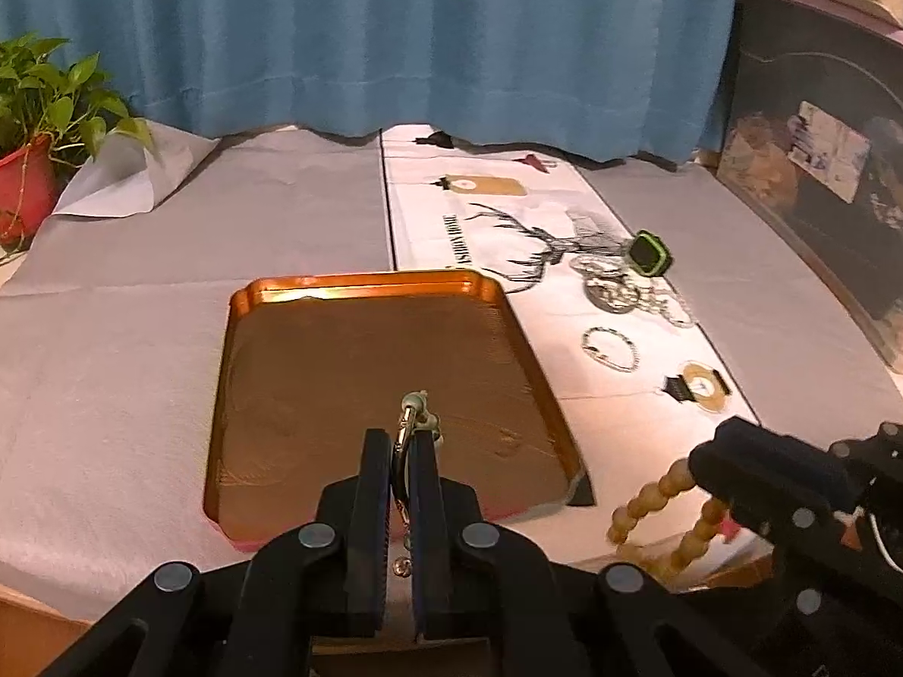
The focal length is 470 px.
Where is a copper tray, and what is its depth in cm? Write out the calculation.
Position in the image: (321, 357)
Opposite edges: (213, 418), (546, 380)
Apparent size = √((546 − 213)² + (418 − 380)²) = 335 px
Real size ≈ 26.2 cm
Depth = focal length × real size ÷ apparent size = 470 × 26.2 ÷ 335 = 36.8 cm
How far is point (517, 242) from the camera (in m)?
0.533
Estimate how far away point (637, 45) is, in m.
0.566
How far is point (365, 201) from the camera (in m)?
0.591
